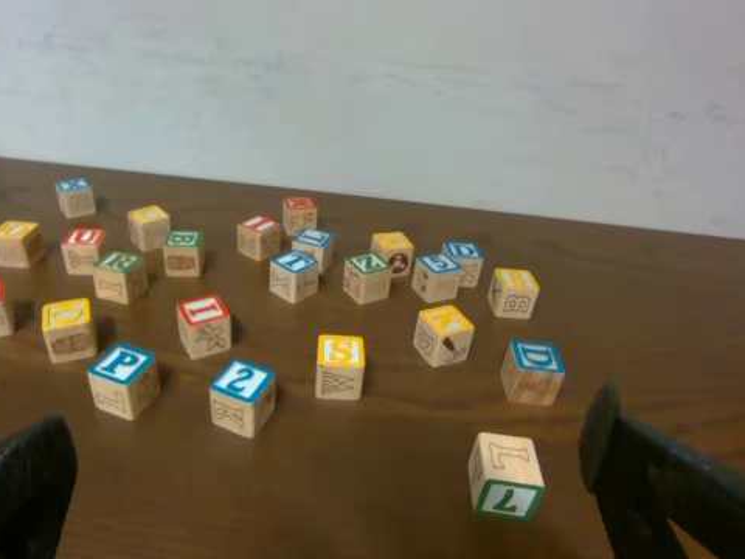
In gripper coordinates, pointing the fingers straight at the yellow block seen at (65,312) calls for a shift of 17.7 cm left and 9.2 cm down.
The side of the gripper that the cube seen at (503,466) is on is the right.
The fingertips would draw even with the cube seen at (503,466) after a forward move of 12.4 cm.
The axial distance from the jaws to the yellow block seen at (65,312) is 22.6 cm.
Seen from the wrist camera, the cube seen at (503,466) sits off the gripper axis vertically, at 12.5 cm down.
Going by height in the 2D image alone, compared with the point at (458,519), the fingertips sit higher.
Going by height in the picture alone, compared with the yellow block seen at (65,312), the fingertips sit lower.
